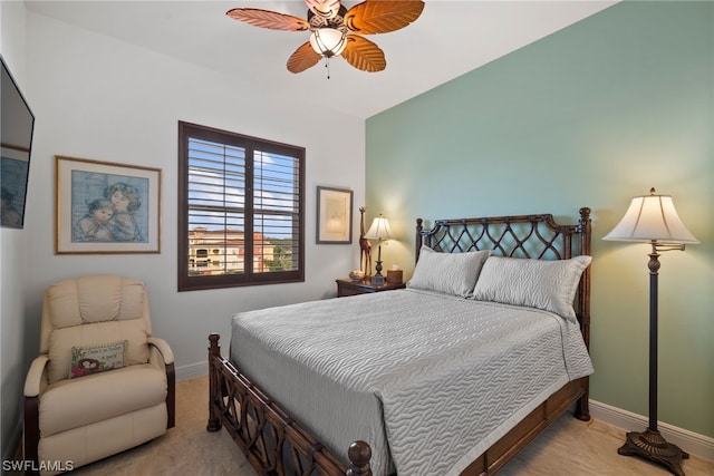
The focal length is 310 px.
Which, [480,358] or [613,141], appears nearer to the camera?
[480,358]

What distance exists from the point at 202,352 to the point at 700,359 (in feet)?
12.5

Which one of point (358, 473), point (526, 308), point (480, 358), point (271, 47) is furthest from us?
point (271, 47)

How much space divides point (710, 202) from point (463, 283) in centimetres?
156

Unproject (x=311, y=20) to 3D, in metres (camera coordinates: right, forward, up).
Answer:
(-0.29, 2.01, 1.39)

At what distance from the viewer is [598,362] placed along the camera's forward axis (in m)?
2.33

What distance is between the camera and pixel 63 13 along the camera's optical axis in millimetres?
2330

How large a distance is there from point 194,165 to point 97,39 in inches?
45.6

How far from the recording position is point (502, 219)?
2.83 metres

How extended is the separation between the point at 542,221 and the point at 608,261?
1.72 ft

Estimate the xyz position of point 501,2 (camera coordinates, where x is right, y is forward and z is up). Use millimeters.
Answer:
(1011, 2205, 1648)

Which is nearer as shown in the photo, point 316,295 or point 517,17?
point 517,17

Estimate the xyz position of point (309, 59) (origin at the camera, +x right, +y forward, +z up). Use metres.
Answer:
(-0.35, 2.35, 1.33)

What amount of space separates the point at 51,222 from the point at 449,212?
342 cm

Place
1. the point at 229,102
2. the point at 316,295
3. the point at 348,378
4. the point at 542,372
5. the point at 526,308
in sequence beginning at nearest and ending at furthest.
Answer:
the point at 348,378
the point at 542,372
the point at 526,308
the point at 229,102
the point at 316,295

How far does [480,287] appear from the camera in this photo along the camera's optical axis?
2.52 metres

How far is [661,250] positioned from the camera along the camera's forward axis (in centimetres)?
202

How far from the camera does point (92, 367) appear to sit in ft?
6.59

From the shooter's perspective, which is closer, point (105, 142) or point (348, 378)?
point (348, 378)

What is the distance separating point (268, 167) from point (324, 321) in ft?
7.36

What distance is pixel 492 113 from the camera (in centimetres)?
298

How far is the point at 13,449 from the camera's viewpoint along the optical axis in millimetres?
1888

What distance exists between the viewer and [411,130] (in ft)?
12.3
